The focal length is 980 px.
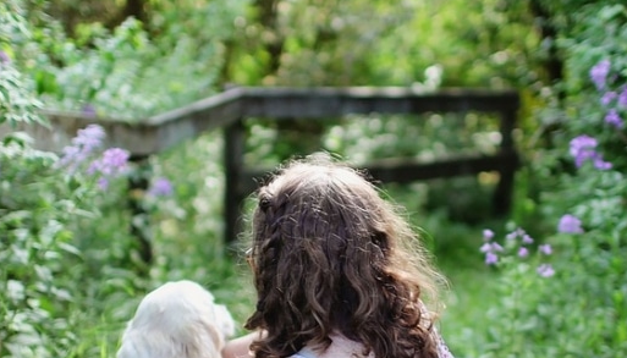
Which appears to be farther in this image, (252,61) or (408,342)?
(252,61)

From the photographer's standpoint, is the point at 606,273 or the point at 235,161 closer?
the point at 606,273

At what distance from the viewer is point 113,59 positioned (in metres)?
4.70

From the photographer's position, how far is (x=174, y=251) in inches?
209

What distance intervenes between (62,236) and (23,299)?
0.27m

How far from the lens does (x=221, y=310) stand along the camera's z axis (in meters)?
2.45

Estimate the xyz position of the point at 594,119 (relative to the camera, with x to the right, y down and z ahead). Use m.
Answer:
(1.31, -0.28, 4.60)

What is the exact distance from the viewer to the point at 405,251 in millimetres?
2244

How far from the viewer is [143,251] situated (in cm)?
470

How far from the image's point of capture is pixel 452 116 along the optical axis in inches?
324

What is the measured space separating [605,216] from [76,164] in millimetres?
2161

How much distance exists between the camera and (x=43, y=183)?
361cm

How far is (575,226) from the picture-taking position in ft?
12.6

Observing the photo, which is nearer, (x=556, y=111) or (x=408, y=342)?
(x=408, y=342)

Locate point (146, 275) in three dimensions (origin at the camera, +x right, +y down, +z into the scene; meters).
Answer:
(-0.78, 0.45, 4.56)

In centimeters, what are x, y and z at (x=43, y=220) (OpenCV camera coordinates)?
(-94, 15, 344)

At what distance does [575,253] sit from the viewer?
4.34 meters

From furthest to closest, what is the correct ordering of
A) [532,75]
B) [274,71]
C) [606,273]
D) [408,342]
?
[274,71], [532,75], [606,273], [408,342]

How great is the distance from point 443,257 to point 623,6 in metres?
2.57

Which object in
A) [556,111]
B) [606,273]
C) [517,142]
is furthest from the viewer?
[517,142]

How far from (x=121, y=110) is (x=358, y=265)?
9.98ft

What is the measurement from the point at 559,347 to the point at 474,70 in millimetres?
5046

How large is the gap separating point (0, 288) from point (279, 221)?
1358 millimetres
